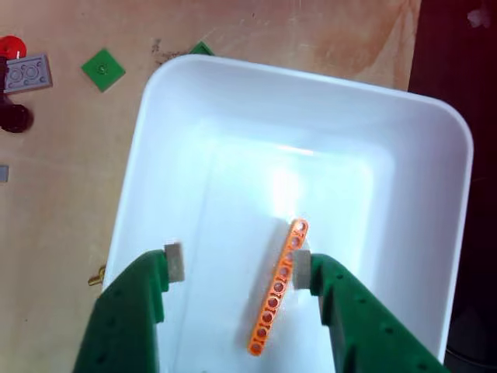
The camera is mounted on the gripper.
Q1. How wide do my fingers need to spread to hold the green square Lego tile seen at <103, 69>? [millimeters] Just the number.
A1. 29

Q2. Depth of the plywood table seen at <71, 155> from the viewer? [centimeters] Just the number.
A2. 26

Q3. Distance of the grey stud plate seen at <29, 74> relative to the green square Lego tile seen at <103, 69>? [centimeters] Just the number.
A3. 7

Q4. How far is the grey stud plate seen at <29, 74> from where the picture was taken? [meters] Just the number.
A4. 0.25

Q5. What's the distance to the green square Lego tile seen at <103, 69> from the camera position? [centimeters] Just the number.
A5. 26

